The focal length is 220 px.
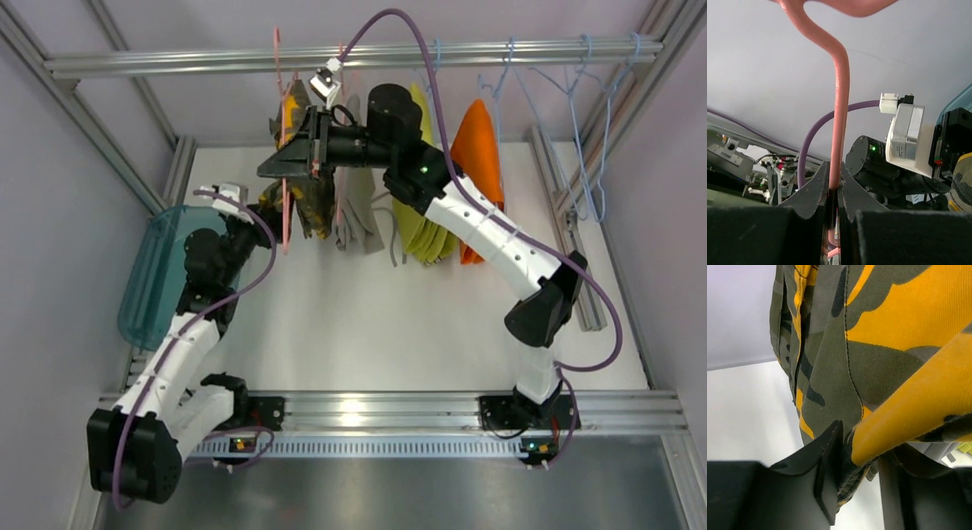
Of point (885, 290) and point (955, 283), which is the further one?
point (885, 290)

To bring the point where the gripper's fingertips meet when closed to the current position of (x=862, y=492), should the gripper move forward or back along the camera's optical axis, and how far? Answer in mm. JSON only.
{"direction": "forward", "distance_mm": 219}

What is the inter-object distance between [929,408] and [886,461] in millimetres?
29

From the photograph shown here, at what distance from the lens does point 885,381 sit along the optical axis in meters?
0.131

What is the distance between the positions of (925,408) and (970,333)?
28 mm

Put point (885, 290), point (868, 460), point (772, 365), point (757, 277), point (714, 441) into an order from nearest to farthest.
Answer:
point (868, 460), point (885, 290), point (714, 441), point (757, 277), point (772, 365)

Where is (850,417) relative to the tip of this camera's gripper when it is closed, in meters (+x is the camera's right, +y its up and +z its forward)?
(-0.005, 0.005, 0.009)

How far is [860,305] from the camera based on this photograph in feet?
0.444

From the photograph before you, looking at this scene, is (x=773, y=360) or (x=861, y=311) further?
(x=773, y=360)

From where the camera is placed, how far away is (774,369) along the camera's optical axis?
0.552m

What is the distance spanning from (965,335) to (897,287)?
62mm

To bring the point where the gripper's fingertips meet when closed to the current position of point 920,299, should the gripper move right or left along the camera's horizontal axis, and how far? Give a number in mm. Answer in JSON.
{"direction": "right", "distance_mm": 27}

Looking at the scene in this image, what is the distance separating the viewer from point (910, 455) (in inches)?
3.29

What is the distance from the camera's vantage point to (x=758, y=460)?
396 mm

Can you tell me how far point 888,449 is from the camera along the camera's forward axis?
0.286ft

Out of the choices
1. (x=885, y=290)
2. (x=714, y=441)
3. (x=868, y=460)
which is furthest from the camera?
(x=714, y=441)

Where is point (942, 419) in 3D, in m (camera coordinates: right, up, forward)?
(0.035, -0.007, 0.069)

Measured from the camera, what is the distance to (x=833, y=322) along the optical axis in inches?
6.24

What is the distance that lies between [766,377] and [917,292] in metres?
0.477

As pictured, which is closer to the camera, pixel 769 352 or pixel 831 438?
pixel 831 438

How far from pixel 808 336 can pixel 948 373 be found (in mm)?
164

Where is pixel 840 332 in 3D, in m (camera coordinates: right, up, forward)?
(0.001, 0.046, 0.152)

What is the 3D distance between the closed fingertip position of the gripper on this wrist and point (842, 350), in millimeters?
54

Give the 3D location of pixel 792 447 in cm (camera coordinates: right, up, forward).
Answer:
(-8.8, -9.5, 41.6)

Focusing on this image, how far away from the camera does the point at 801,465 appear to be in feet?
0.248

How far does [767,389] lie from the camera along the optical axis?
0.508 metres

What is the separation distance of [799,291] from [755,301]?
34.1cm
